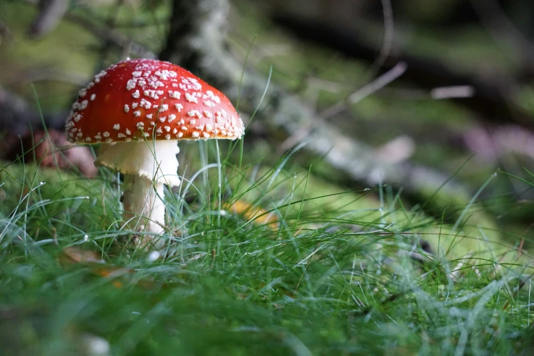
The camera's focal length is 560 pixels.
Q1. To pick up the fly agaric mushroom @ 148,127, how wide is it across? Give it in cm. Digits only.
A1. 9.0

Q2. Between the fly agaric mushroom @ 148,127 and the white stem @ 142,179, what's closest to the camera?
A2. fly agaric mushroom

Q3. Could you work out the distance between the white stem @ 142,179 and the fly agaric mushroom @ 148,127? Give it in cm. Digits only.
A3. 6.2

